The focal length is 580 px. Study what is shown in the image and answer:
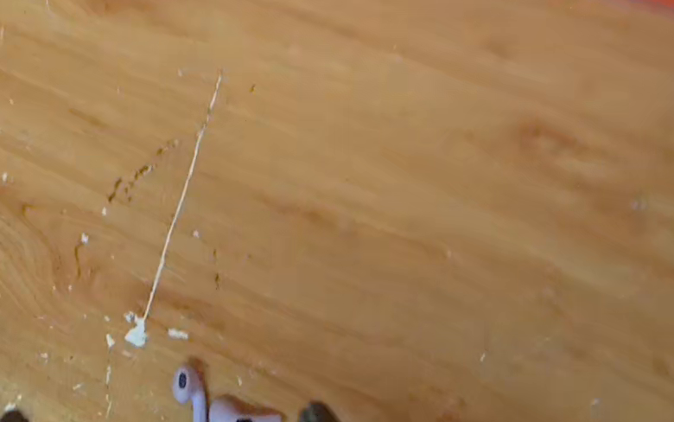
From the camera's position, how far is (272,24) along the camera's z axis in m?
0.413

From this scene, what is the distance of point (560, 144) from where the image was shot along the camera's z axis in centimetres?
41.6

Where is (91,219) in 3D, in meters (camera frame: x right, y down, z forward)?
(-0.140, 0.006, 0.315)

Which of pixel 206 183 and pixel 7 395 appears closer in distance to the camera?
pixel 7 395

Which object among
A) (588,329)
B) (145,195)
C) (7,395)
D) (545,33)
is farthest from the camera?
(545,33)

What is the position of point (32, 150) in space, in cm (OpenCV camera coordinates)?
(-18.5, -3.1, 32.3)

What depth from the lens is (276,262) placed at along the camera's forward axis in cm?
33.2

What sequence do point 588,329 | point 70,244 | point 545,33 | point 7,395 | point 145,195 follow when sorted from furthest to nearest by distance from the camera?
point 545,33 → point 588,329 → point 145,195 → point 70,244 → point 7,395

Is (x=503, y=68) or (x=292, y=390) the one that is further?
(x=503, y=68)

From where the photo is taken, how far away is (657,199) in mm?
411

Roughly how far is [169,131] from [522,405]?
0.226m

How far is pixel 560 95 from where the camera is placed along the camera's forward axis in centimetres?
43.7

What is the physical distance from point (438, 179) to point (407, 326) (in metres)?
0.091

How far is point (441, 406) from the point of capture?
1.054 feet

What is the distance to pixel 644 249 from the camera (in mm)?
392

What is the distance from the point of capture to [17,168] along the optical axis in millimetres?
316

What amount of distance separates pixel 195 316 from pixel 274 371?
46 millimetres

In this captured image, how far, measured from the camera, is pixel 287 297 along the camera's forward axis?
12.78 inches

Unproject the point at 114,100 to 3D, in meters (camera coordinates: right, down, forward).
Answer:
(-0.144, -0.065, 0.354)

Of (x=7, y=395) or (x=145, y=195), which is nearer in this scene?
(x=7, y=395)

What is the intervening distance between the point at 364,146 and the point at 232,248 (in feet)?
0.351

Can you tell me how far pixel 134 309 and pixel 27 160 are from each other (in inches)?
4.37

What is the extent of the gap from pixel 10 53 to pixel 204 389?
9.66 inches
